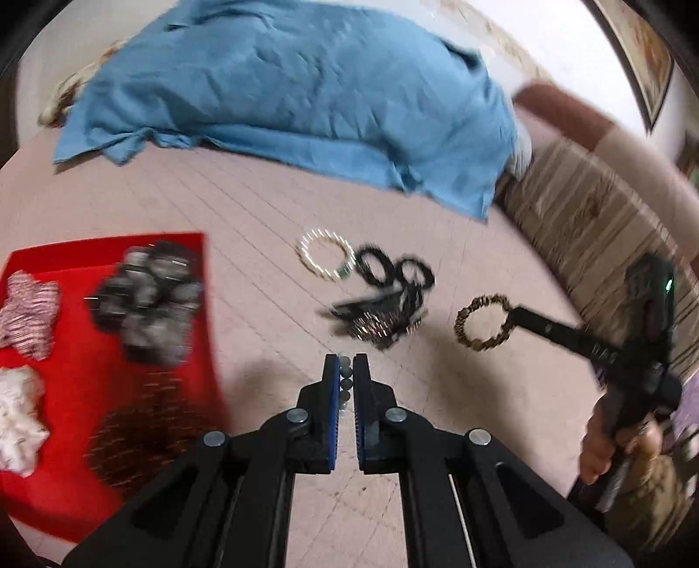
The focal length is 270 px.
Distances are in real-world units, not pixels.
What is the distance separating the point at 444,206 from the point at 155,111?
59.4 cm

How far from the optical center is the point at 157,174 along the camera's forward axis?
0.917ft

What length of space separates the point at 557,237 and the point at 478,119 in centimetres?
36.2

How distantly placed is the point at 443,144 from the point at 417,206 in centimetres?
18.7

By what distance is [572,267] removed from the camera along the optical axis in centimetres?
49.7

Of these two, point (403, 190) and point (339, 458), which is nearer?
point (339, 458)

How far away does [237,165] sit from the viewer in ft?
1.158

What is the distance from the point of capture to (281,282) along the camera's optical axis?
24.8cm

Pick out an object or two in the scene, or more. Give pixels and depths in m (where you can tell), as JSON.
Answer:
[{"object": "striped sofa cushion", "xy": [581, 226]}, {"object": "blue blanket", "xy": [279, 88], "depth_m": 0.338}, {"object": "pink quilted bedspread", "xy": [244, 196], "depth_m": 0.309}, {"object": "grey-black scrunchie", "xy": [146, 301], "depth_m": 0.141}, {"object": "pale bead bracelet", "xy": [345, 384]}, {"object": "red tray", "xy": [109, 372]}]

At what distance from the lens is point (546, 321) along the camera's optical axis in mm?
170

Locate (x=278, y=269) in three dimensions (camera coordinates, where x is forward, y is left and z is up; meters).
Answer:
(0.257, 0.067, 0.023)

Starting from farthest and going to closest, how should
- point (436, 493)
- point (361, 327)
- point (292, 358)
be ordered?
point (361, 327) > point (292, 358) > point (436, 493)

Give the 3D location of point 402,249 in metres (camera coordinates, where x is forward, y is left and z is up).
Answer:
(0.354, -0.074, 0.058)

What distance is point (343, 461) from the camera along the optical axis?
0.534ft

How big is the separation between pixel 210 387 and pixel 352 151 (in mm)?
453

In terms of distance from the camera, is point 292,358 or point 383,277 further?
point 383,277

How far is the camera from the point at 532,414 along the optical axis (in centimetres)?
24.7

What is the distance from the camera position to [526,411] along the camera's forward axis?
0.247 meters
